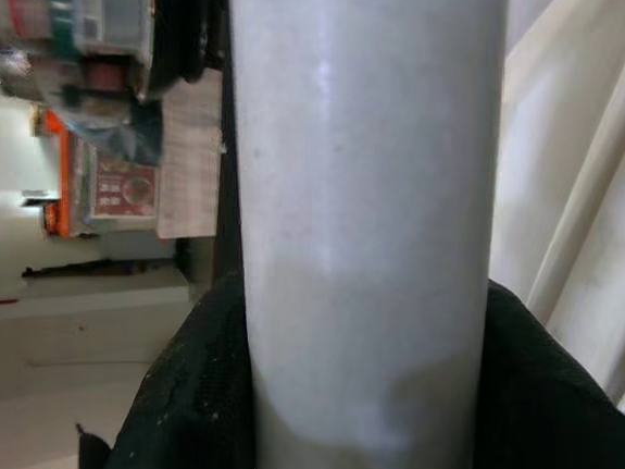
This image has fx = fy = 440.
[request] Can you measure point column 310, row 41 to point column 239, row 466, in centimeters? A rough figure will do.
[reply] 6 centimeters.
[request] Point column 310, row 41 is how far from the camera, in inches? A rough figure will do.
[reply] 2 inches.
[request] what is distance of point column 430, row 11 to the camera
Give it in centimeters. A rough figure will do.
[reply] 5 centimeters.
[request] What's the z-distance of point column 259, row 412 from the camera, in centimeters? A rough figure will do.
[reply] 7 centimeters.
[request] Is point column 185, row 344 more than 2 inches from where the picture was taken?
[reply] Yes.
